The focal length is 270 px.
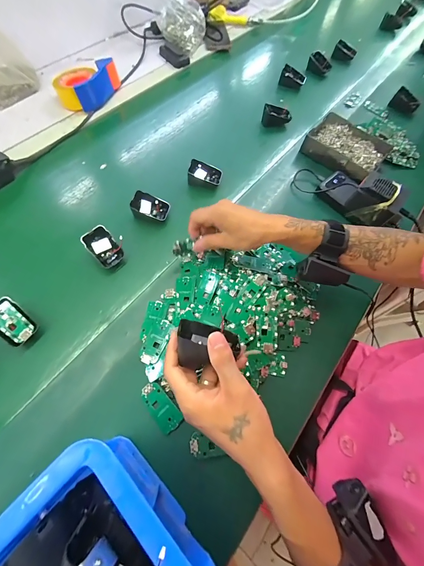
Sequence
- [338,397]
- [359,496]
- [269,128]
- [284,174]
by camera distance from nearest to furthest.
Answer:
[359,496]
[338,397]
[284,174]
[269,128]

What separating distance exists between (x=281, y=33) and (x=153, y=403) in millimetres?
1192

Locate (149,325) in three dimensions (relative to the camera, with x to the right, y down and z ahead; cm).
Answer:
(-9.6, 5.9, 41.4)

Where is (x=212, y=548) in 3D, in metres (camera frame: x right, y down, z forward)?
(-0.003, 0.287, 0.339)

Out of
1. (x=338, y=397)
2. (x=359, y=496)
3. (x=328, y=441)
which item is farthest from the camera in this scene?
(x=338, y=397)

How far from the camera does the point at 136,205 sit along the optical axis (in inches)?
19.06

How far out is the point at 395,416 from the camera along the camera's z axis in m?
0.336

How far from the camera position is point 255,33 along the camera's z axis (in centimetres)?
87.4

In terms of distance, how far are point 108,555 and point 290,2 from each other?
152.9 cm

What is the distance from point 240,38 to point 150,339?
3.573ft

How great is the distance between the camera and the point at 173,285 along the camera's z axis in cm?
44.3

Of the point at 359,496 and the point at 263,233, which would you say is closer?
the point at 359,496

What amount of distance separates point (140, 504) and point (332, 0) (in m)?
1.686

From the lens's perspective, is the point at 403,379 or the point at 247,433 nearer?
the point at 247,433

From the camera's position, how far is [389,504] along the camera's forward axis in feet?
0.990

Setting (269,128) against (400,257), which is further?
(269,128)

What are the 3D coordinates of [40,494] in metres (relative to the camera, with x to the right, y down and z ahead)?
(-0.131, 0.157, 0.219)

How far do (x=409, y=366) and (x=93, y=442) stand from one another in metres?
0.358

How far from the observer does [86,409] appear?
38.7 cm

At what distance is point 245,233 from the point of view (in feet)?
1.259

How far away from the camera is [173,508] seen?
13.26 inches

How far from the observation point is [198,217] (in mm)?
392

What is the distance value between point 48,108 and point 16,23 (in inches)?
19.64
